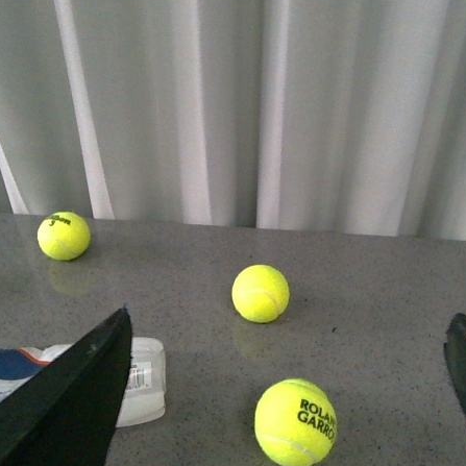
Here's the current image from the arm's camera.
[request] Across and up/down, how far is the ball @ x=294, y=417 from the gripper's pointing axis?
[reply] Right by 2.8 centimeters, down by 21.6 centimeters.
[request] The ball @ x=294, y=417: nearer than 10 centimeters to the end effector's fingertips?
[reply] Nope.
